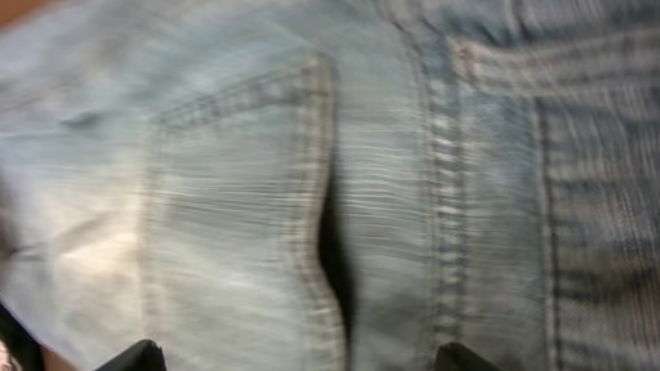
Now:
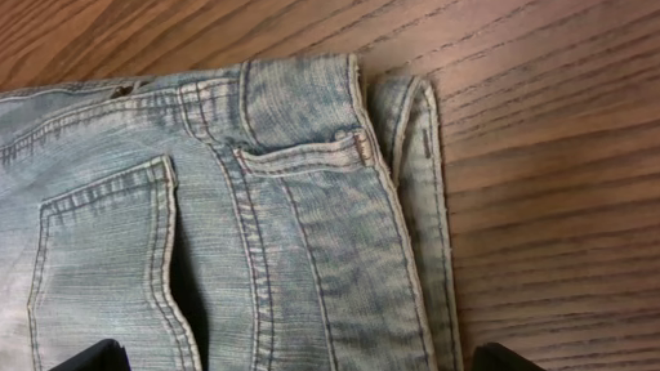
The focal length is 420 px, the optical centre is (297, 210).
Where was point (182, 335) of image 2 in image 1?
[320, 310]
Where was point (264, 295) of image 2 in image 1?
[451, 278]
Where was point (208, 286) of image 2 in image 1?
[361, 250]
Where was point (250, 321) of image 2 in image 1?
[420, 309]
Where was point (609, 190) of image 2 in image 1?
out of view
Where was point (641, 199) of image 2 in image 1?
out of view
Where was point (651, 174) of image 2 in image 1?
out of view
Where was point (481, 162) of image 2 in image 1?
out of view
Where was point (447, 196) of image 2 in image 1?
out of view
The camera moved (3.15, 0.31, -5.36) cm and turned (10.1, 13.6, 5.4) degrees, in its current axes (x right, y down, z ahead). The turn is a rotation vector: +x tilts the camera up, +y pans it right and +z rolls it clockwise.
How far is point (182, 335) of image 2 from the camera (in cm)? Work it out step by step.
Match in image 1: (320, 310)
Lens distortion: small
Without the rotation = (320, 310) rotated by (-10.1, -13.6, -5.4) degrees = (231, 397)
Parallax in y = 397 - 335 = 62 px
Pixels from centre = 397 - 210 = 187 px
Depth = (focal length × move down - pixels from centre × move ahead) / parallax = (420 × 0.31 - 187 × (-5.36)) / 62 = (130.2 - (-1002.32)) / 62 = 1132.52 / 62 = 18.3 cm
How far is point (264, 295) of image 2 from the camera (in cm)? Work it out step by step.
Match in image 1: (451, 278)
Lens distortion: small
Without the rotation = (451, 278) rotated by (-10.1, -13.6, -5.4) degrees = (358, 341)
Parallax in x = 358 - 264 = 94 px
Pixels from centre = 358 - 297 = 61 px
Depth = (focal length × move right - pixels from centre × move ahead) / parallax = (420 × 3.15 - 61 × (-5.36)) / 94 = (1323 - (-326.96)) / 94 = 1649.96 / 94 = 17.6 cm
